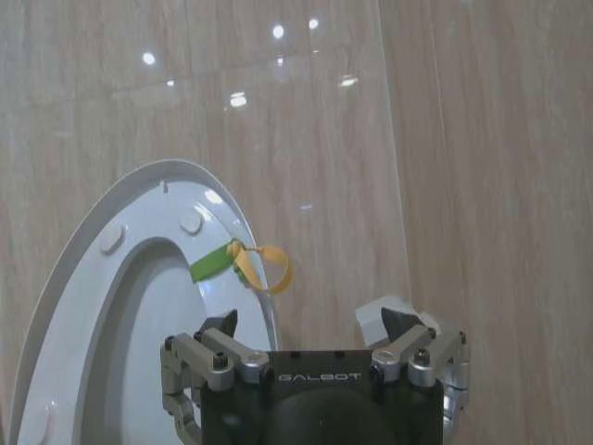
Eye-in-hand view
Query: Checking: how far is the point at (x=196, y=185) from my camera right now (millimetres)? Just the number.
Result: 468
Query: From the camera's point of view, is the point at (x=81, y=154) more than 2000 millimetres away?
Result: nope
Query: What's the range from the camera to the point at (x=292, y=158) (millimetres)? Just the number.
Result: 687
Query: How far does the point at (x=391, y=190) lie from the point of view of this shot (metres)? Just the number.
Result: 0.662
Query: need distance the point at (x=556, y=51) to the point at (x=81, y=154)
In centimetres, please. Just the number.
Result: 87.6
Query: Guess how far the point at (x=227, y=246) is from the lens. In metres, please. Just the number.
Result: 0.377
